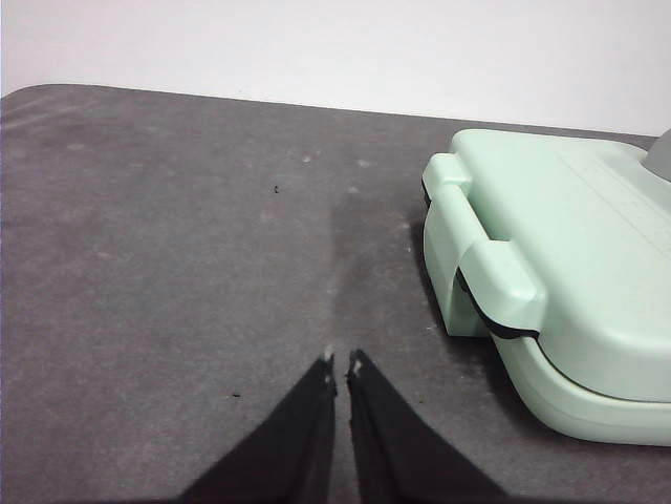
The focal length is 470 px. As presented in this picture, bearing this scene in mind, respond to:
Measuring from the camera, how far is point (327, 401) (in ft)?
0.32

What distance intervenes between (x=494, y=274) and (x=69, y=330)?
24.1cm

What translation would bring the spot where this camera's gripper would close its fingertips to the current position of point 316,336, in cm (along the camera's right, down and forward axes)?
(-1.8, 2.3, 17.4)

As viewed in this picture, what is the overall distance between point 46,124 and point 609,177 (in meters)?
0.56

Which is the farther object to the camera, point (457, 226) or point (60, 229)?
point (60, 229)

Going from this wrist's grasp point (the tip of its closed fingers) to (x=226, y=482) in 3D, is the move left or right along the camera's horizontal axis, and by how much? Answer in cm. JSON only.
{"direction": "left", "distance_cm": 1.8}

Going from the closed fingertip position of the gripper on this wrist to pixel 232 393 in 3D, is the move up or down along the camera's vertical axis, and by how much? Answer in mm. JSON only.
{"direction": "down", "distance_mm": 46}

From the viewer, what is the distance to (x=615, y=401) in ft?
0.69

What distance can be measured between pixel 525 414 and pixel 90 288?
277mm

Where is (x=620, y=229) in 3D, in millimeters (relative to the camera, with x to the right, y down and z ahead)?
(153, -13, 264)

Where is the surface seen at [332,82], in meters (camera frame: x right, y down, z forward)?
(-0.015, -0.242, 0.680)

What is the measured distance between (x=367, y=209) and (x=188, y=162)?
0.19 m

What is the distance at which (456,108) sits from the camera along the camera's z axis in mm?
713

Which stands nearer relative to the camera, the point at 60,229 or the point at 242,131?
the point at 60,229

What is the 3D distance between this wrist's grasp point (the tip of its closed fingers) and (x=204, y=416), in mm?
148

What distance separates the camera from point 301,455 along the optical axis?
0.250 feet

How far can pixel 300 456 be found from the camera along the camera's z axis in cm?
7.6

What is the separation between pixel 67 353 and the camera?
26.5 centimetres

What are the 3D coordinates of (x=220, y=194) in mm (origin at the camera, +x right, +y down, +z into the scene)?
(-113, -53, 438)

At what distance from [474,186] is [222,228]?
0.659 feet

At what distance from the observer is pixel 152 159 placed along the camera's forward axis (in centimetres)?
48.7

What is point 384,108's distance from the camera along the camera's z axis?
2.317ft

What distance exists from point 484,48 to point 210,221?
48.5cm

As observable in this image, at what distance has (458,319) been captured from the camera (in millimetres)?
296

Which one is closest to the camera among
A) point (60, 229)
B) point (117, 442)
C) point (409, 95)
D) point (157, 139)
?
point (117, 442)

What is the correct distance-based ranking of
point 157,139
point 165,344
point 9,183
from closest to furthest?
point 165,344 < point 9,183 < point 157,139
